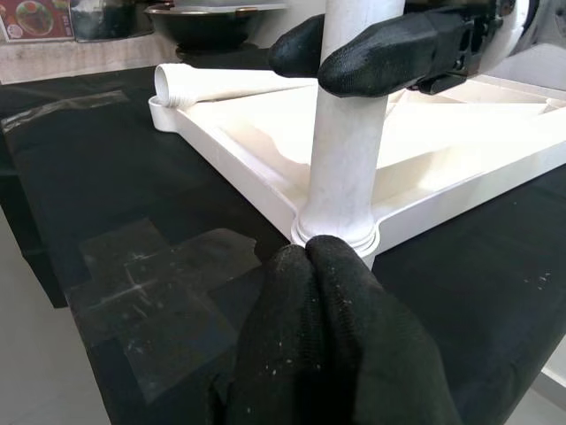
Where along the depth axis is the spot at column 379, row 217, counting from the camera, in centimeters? Roughly 21.7 cm
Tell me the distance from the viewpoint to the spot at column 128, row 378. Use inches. Roughly 6.3 in
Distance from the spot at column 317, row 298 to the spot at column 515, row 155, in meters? Roughly 0.288 m
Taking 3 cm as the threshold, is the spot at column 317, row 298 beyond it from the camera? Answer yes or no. Yes
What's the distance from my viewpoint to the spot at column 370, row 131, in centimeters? Roughly 15.9 cm
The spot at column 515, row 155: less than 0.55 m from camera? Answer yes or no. Yes
